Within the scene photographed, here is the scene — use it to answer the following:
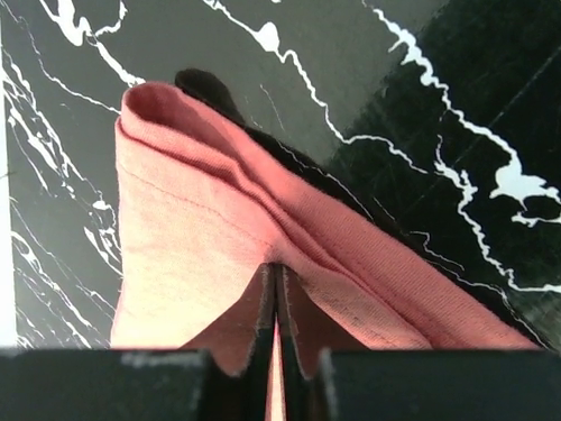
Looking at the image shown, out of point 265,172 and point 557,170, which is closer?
point 557,170

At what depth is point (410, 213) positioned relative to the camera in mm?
113

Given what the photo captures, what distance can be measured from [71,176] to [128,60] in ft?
0.302

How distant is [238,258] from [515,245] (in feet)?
0.281

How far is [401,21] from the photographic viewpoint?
93 mm

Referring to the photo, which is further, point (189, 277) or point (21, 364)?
point (189, 277)

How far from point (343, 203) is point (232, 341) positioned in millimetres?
54

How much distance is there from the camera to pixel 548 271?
9.8 centimetres

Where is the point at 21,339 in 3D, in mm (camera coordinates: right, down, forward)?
(-282, 141, 471)

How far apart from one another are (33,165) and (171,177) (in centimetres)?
13.7

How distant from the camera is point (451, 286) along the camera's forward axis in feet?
0.367

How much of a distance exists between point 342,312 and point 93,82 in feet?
0.418

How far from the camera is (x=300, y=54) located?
0.363 ft

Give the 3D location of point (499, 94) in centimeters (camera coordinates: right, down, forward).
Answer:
(4.4, -2.3, 8.8)

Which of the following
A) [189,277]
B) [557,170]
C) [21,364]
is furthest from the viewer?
[189,277]

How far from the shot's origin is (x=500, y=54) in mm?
85

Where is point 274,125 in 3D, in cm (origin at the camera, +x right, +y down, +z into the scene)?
(-0.2, -2.4, 12.6)

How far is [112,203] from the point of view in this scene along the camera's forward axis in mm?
206

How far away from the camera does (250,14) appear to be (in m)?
0.114

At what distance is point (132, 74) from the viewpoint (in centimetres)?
15.3

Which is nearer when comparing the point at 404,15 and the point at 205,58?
the point at 404,15

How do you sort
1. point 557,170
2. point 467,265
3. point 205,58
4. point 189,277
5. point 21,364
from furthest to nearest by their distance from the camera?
point 189,277
point 205,58
point 467,265
point 557,170
point 21,364

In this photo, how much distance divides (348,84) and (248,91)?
3.2 cm
